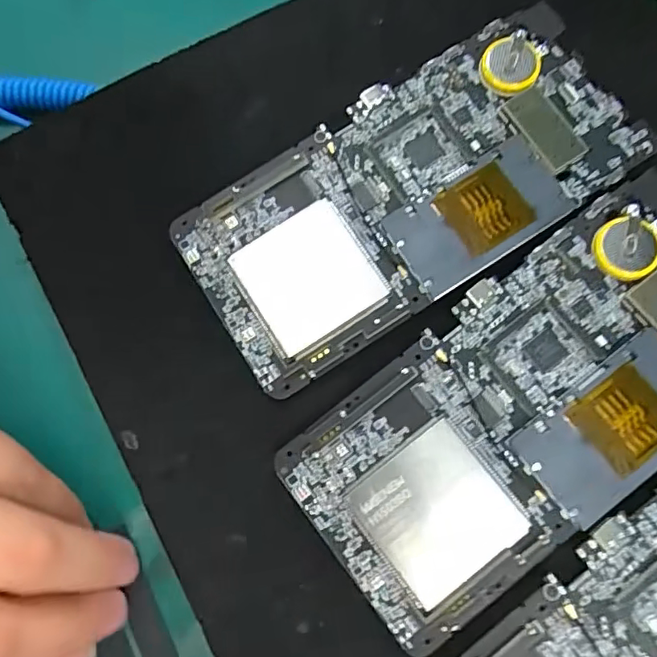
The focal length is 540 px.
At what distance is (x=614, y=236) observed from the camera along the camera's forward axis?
17.2cm

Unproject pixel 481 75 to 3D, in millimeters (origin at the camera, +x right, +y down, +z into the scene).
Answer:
(53, -88, 188)

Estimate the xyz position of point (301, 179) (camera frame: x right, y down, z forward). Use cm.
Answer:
(-0.9, -5.2, 18.9)

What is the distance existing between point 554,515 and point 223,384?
0.110m

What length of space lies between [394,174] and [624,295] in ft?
0.275

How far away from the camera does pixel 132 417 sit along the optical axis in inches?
7.07

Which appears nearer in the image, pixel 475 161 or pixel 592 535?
pixel 592 535

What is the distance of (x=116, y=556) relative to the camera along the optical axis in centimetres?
16.6

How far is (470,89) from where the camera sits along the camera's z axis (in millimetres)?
189

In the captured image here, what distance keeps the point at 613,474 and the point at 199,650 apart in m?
0.138

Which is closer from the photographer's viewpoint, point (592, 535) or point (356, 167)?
point (592, 535)

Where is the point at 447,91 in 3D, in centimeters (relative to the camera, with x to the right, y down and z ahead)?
(4.1, -8.3, 18.9)

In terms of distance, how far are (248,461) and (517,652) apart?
0.315ft

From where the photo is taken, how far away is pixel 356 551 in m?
0.165

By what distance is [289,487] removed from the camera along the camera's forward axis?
0.561ft

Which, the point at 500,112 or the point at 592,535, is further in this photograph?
the point at 500,112

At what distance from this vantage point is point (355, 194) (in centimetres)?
18.6

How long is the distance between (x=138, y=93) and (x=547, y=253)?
0.157 meters

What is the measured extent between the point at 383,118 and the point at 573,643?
0.568 ft

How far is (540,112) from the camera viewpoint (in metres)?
0.184

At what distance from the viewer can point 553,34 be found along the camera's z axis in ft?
0.625
